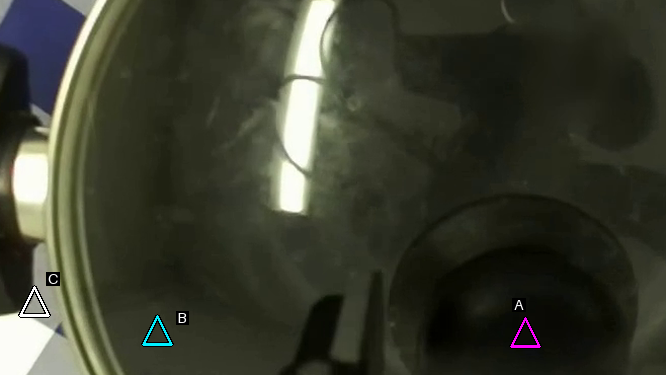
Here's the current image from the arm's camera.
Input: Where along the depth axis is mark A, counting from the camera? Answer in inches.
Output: 5.9
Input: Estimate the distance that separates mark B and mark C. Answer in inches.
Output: 5.1
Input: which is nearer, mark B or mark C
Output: mark B
